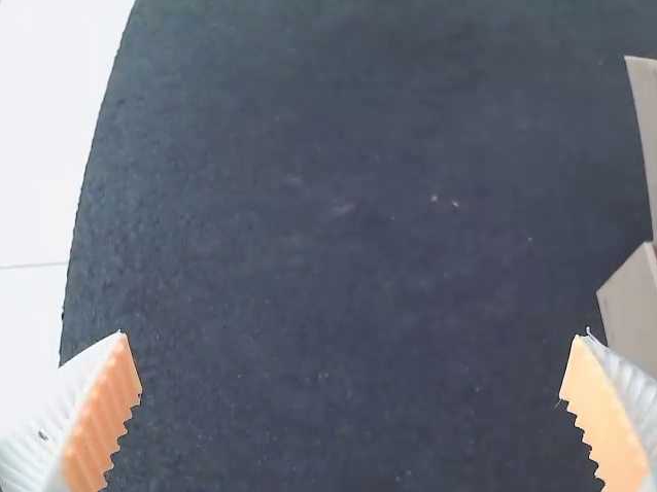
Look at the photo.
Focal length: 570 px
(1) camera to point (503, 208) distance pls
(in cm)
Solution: 42.1
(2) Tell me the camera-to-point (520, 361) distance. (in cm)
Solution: 36.8
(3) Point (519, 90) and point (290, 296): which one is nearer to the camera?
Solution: point (290, 296)
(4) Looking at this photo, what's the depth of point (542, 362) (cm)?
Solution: 36.7
